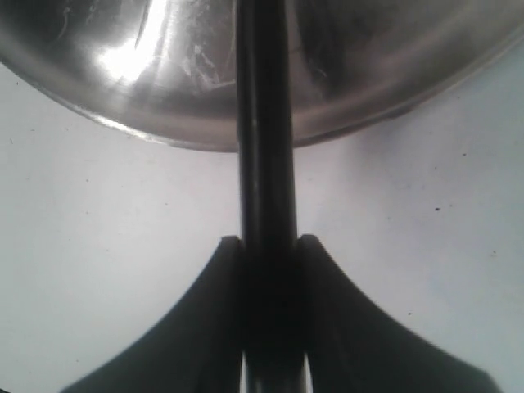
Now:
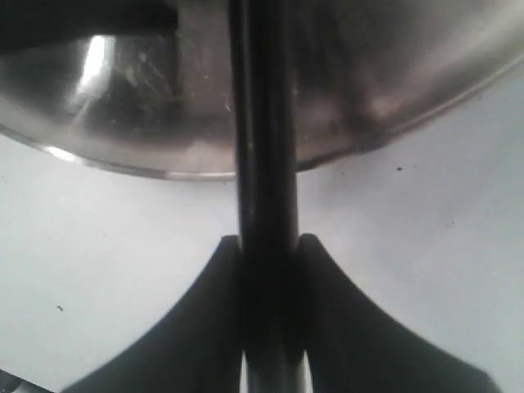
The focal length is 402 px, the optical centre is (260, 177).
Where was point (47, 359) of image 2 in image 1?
out of view
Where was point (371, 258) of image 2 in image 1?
[422, 302]
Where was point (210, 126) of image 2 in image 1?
hidden
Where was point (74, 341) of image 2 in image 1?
out of view
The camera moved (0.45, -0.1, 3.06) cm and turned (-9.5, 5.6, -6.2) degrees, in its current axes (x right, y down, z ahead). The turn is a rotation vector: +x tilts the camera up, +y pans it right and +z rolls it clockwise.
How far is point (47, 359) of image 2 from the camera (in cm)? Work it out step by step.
Match in image 1: out of view, so can't triangulate
Estimated depth ≈ 21.6 cm
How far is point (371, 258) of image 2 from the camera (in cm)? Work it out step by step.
Match in image 1: (422, 302)
Lens distortion: small
With the camera's turn undone = (422, 302) rotated by (9.5, -5.6, 6.2) degrees = (363, 243)
Disparity in y = 243 - 258 = -15 px
Pixels from centre = 243 - 177 = 66 px
Depth = (focal length · move down - pixels from centre · move ahead) / disparity = (402 · (-0.1) - 66 · 3.06) / (-15) = (-40.2 - 201.96) / (-15) = -242.16 / (-15) = 16.1 cm
